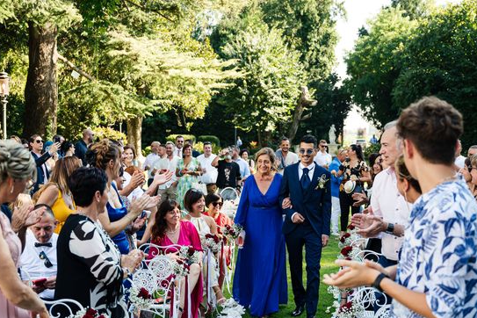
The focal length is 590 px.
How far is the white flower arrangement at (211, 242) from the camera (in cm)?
779.3
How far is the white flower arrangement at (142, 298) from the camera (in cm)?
518.4
